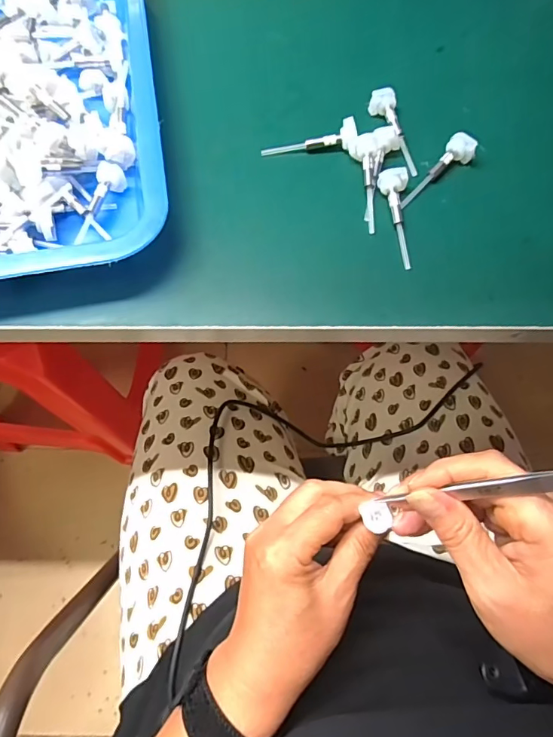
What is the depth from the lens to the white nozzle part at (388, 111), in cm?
31.5
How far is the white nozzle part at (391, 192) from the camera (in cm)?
29.1
